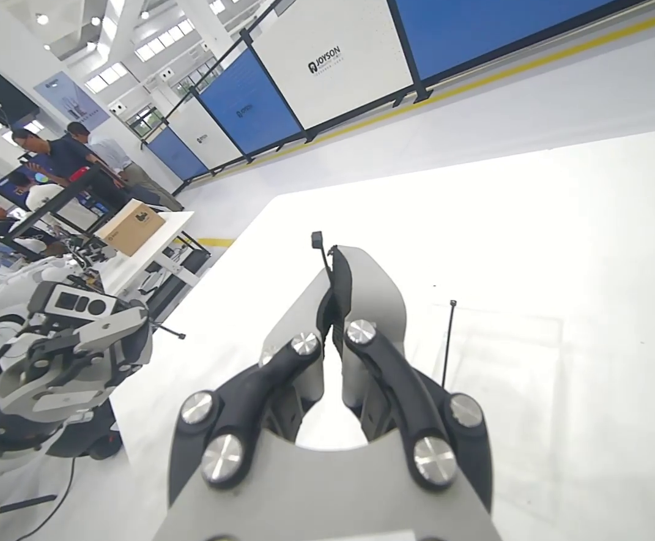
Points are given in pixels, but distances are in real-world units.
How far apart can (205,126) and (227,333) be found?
4.163 meters

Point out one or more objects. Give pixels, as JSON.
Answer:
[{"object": "thin black plastic zip tie", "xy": [182, 335]}]

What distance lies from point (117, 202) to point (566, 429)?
3434 mm

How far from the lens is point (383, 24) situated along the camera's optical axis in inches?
74.62

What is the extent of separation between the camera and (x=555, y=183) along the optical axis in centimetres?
28.9

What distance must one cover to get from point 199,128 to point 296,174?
229.0cm

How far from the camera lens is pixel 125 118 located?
4473 mm

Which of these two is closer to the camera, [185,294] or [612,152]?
[612,152]

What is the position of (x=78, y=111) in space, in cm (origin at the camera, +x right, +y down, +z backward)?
(-328.4, -210.8, -374.9)

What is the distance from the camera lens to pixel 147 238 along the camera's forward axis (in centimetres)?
162.7

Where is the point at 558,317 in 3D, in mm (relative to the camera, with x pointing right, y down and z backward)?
(188, 38, -214)

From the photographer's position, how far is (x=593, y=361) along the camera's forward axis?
0.188 meters

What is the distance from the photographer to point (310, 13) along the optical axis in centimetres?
208.9

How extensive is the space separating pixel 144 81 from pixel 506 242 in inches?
234.92

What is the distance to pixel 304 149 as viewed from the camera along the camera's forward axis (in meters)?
2.827

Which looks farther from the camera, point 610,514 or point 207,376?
point 207,376

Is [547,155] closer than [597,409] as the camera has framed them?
No

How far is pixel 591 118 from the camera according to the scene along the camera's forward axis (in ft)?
3.728
